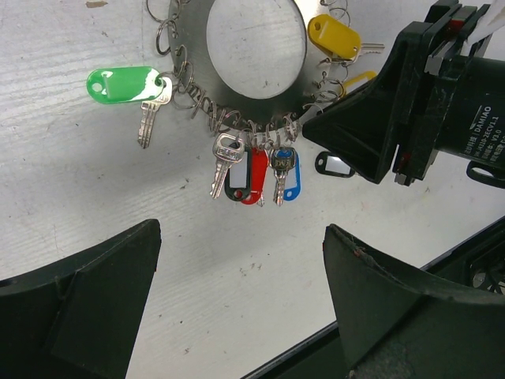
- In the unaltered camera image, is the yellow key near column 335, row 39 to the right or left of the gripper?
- right
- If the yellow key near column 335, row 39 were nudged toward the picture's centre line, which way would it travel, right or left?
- left
